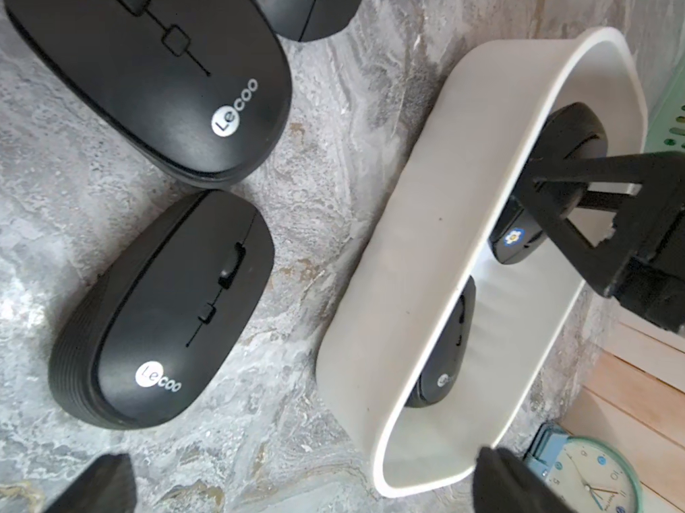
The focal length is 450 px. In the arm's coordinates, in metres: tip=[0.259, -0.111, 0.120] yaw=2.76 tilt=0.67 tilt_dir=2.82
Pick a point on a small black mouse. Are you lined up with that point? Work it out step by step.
Small black mouse: at (155, 325)
Spot straight below the gripper: (152, 282)
Offset right in the picture ~ -0.002 m
Offset up in the picture ~ -0.014 m
Picture right, in the arm's axes = (cos(yaw), sin(yaw)) = (cos(2.76), sin(2.76)) = (-0.928, 0.372)
Picture up, in the arm's axes = (-sin(yaw), cos(yaw)) = (-0.372, -0.928)
Move = offset right * picture right + offset up * picture up = -0.002 * (-0.928, 0.372) + (-0.014) * (-0.372, -0.928) = (0.007, 0.012) m
Goal = tip + move = (0.259, -0.111) + (0.007, 0.012) = (0.266, -0.099) m
Length of the move = sqrt(0.007**2 + 0.012**2) = 0.014 m
Lined up (within 0.02 m)? 0.014 < 0.02, so yes
